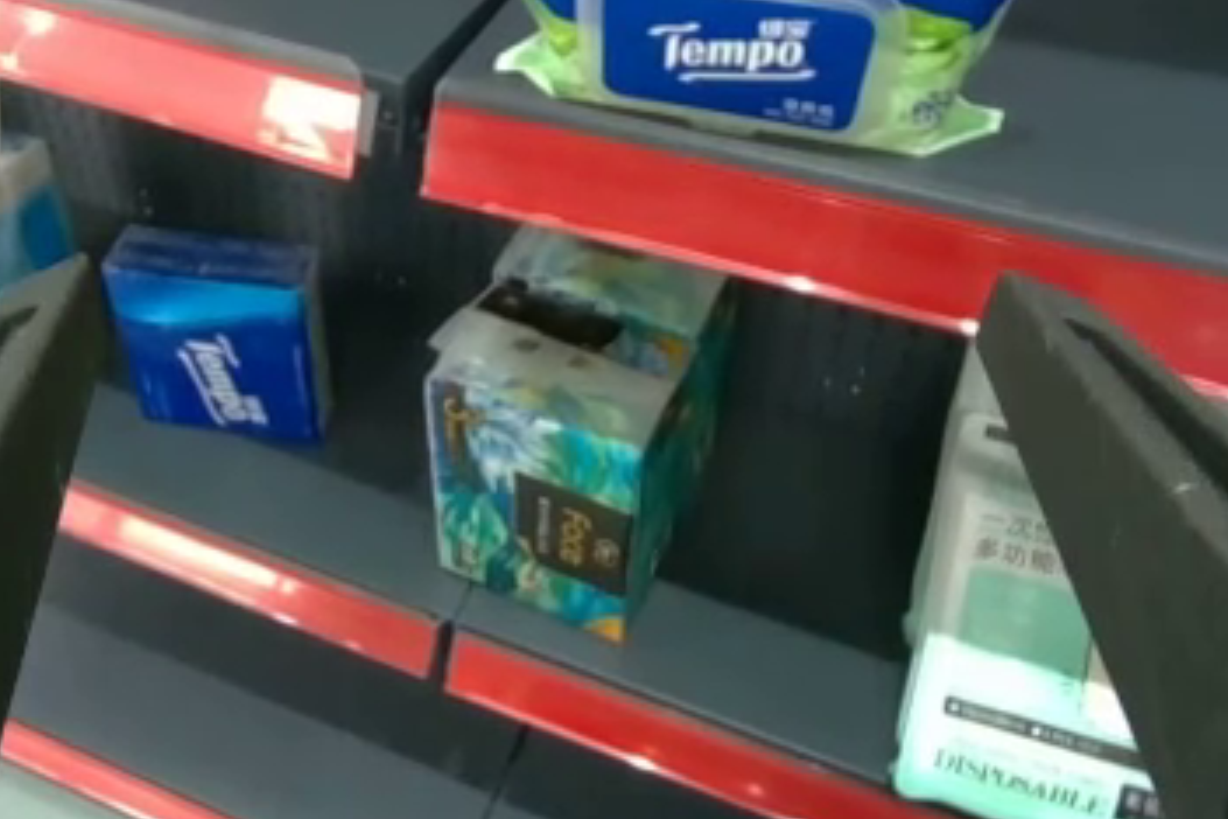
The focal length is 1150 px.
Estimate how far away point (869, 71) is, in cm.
38.3
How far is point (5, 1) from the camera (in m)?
0.494
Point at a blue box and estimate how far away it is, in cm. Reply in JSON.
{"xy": [218, 341], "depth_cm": 72.3}
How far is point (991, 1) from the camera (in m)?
0.357
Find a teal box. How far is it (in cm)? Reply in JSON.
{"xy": [572, 442], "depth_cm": 58.3}
